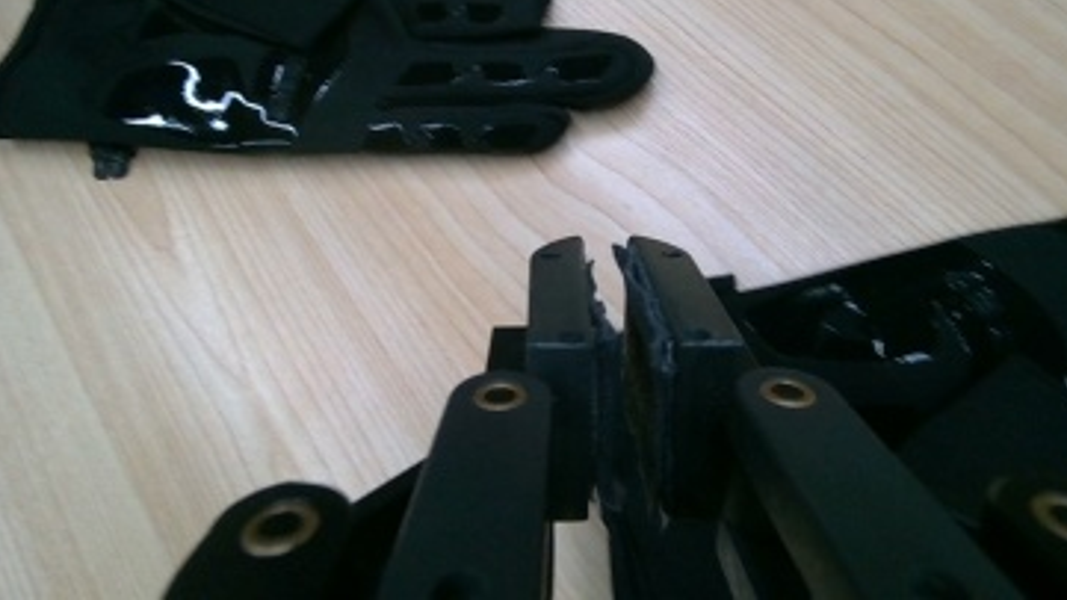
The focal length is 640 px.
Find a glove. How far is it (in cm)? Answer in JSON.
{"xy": [220, 36], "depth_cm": 21.6}
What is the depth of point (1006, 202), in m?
0.19
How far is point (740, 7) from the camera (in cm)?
22.3
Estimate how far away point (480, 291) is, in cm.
18.9
